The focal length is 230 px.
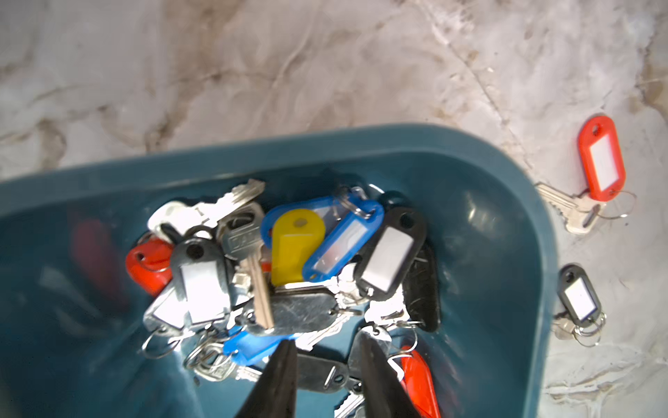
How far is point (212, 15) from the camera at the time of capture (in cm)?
9.2

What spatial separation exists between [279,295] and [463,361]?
3.52 inches

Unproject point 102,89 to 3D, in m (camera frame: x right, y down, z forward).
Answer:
(-0.090, -0.048, 0.093)

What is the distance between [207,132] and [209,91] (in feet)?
0.052

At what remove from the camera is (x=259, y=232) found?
0.105 meters

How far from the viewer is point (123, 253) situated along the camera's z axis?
102mm

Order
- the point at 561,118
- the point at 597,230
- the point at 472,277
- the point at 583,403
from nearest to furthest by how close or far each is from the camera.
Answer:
the point at 472,277 < the point at 561,118 < the point at 597,230 < the point at 583,403

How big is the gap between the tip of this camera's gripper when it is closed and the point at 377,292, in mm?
38

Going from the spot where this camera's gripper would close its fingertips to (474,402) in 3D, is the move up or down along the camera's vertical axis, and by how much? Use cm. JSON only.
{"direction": "down", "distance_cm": 2.6}

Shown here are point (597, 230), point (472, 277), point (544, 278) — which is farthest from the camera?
point (597, 230)

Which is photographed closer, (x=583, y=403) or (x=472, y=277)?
(x=472, y=277)

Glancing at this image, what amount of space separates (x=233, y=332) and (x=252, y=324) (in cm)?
1.3

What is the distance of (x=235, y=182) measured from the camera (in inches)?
4.08

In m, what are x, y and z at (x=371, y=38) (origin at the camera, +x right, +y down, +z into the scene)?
(0.018, -0.073, 0.103)

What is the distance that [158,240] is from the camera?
0.105 meters

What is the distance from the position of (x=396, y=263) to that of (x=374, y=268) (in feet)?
0.036

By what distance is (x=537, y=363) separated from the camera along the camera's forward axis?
74 mm

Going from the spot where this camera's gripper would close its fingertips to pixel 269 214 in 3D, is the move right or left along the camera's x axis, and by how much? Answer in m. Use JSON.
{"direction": "left", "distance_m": 0.025}

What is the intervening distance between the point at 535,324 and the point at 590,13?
145 mm

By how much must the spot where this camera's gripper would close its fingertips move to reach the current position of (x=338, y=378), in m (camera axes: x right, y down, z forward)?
(0.005, 0.038, 0.043)

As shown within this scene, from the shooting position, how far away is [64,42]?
88 mm

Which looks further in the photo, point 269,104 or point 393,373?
point 269,104

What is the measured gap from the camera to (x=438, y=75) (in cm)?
11.1

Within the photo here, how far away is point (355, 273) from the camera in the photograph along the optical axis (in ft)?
0.395

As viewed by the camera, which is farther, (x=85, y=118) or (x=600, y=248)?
(x=600, y=248)

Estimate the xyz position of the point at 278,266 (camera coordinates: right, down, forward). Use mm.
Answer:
(-23, 21, 106)

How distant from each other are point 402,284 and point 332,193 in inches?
2.43
